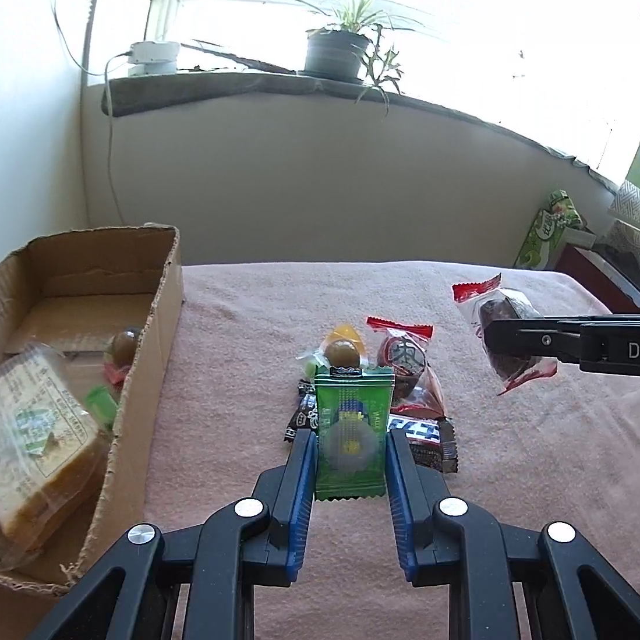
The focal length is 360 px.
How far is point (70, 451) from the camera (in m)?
0.125
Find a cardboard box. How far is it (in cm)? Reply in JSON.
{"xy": [67, 290], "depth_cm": 24.7}
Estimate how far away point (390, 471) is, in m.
0.101
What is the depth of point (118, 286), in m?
0.261
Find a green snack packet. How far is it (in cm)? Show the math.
Pixel: (352, 403)
Edges: (318, 433), (385, 433)
Size in the image = 385 - 318 = 67 px
Real size ~ 2.1 cm
Depth = focal length * real size / size in the image = 360 * 2.1 / 67 = 11.3 cm
